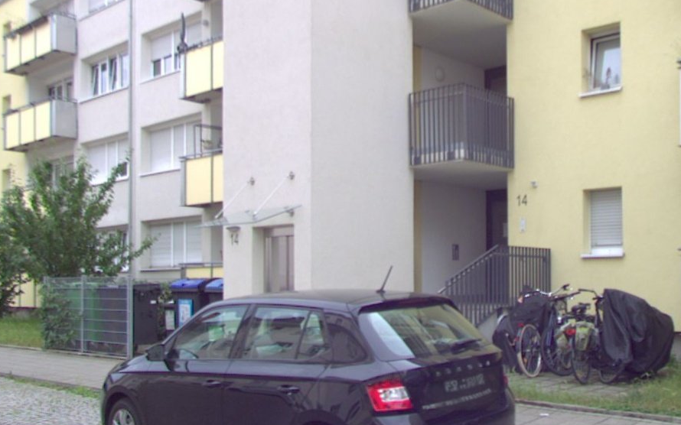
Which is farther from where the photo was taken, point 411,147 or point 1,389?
point 411,147

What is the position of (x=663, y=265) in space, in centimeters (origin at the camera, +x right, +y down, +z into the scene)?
(528, 83, 1217)

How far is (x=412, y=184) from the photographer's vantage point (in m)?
14.0

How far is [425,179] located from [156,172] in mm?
9851

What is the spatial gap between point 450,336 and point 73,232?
52.3 feet

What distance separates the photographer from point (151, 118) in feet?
75.5

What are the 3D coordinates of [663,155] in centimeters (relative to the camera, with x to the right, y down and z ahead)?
(528, -91, 1230)

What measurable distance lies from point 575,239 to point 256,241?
18.3 feet

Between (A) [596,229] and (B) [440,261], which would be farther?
(B) [440,261]

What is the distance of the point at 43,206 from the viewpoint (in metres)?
21.4

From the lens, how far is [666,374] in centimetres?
931

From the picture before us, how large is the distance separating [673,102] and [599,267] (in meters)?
2.91

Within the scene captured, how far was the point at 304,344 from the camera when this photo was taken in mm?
5236

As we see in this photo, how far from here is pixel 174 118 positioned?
22401 mm

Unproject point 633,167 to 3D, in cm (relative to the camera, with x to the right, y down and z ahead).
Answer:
(492, -74, 1264)

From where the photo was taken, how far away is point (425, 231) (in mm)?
15826

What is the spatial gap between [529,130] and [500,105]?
71 cm

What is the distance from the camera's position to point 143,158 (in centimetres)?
2350

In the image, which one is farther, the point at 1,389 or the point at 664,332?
the point at 1,389

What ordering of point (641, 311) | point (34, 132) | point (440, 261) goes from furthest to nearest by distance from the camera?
point (34, 132), point (440, 261), point (641, 311)

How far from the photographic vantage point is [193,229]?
21.8m

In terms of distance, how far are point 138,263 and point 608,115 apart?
15.0 meters

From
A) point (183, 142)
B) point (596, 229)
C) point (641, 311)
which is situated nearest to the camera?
point (641, 311)
